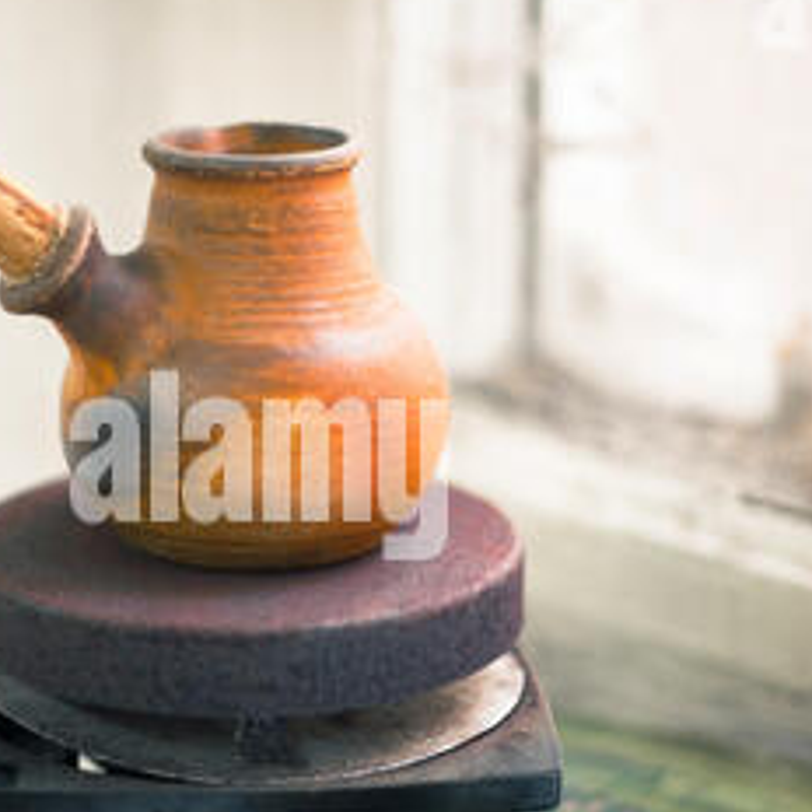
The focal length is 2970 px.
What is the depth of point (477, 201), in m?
1.033
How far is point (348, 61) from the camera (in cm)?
104.6
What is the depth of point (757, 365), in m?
0.952
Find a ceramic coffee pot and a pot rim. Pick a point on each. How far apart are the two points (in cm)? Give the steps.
Ceramic coffee pot: pixel (152, 309), depth ≈ 76.7 cm
Pot rim: pixel (253, 148), depth ≈ 80.3 cm
Offset across the image ≈ 5.3 cm
Depth offset = 80.3 − 76.7 = 3.6 cm
Distance = √(offset across the image² + depth offset²) = √(5.3² + 3.6²) = 6.4 cm
